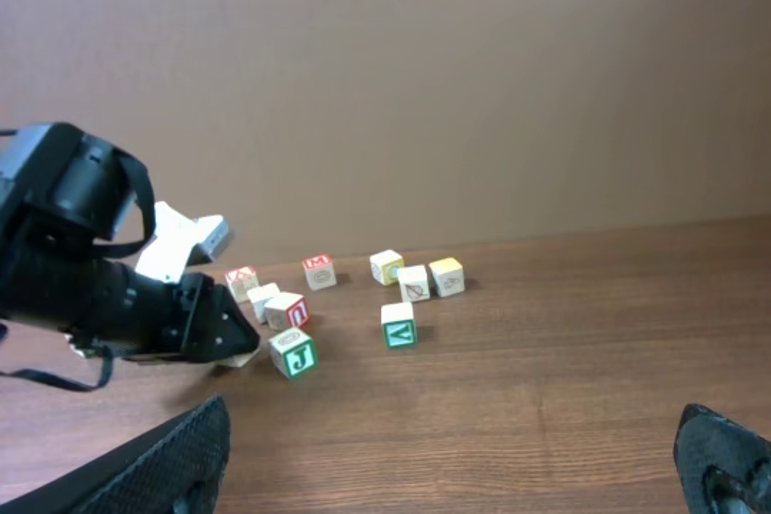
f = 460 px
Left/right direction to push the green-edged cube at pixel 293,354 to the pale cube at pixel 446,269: right.
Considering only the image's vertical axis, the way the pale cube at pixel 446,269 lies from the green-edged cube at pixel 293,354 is up.
